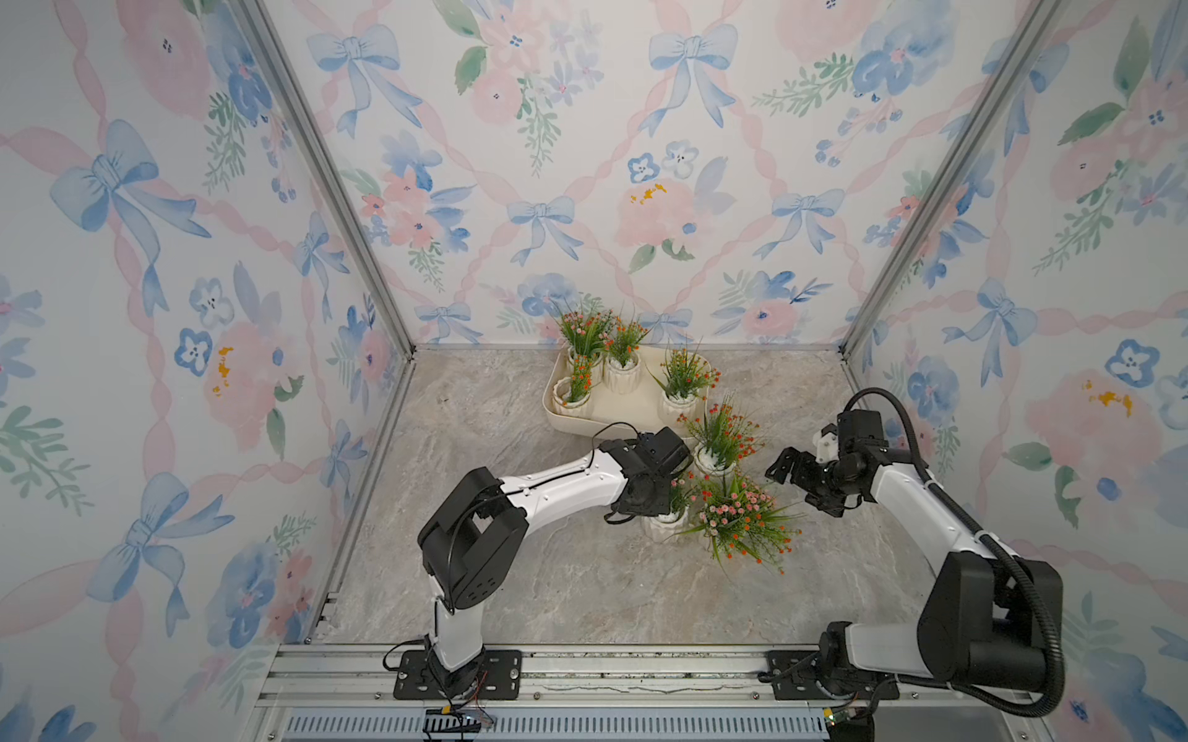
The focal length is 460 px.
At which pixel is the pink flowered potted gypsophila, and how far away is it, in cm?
(583, 333), 104.2 cm
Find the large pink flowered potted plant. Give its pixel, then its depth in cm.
(740, 519), 76.3 cm
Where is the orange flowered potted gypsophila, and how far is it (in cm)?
(575, 388), 102.9 cm
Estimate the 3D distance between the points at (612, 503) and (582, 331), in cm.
50.9
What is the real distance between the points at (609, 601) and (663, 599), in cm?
9.9
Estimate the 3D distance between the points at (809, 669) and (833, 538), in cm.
25.3
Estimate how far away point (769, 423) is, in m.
1.085
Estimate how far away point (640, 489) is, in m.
0.656
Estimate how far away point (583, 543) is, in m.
0.905
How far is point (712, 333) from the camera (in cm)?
124.4
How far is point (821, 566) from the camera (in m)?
0.876
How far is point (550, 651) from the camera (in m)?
0.792
